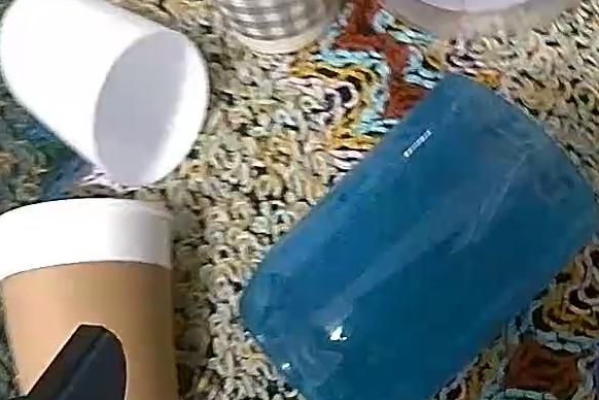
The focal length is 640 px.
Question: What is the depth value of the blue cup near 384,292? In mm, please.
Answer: about 170 mm

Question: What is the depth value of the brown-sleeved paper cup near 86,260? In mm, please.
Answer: about 183 mm

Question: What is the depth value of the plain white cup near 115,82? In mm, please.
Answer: about 210 mm

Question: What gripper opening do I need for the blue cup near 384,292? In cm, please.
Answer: about 6.6 cm

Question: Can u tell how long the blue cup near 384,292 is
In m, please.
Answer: about 0.099 m

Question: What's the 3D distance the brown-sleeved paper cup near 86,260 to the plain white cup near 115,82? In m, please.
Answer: about 0.064 m

